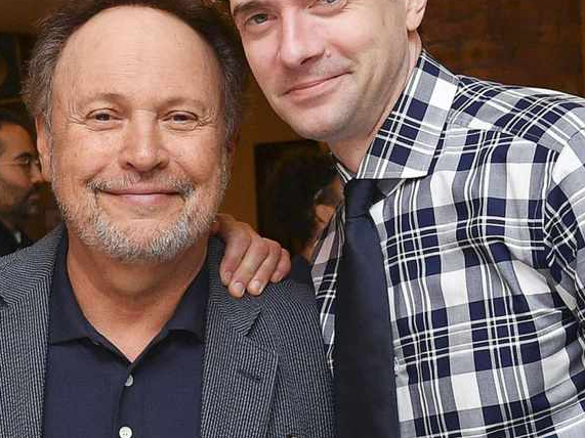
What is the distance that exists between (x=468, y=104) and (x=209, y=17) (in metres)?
0.53

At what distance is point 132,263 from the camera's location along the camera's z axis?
1.92 m

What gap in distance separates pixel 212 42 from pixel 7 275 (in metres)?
0.46

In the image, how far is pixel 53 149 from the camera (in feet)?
6.73

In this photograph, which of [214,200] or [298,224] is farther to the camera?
[298,224]

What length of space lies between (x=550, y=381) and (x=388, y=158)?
33 centimetres

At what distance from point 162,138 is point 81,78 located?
15cm

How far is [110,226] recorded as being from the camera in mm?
1910

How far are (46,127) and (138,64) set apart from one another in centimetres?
21

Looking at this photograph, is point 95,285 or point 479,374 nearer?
point 479,374

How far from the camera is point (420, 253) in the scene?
1.67 meters

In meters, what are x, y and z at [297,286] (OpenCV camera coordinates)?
(0.01, 0.10, 2.04)

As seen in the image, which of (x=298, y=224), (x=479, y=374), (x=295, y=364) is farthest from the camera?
(x=298, y=224)

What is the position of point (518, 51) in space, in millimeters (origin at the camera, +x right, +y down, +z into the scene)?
(926, -687, 6026)

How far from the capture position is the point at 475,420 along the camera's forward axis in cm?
163

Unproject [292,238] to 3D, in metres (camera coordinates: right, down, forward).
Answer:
(0.00, 0.07, 5.05)

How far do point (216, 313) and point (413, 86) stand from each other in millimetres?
439

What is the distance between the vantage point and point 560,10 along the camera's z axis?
6246 millimetres

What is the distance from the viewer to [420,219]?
5.49 feet

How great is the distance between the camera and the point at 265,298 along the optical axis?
1992 mm

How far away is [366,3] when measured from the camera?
5.78 ft

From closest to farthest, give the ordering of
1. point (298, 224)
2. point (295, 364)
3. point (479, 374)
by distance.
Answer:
point (479, 374)
point (295, 364)
point (298, 224)
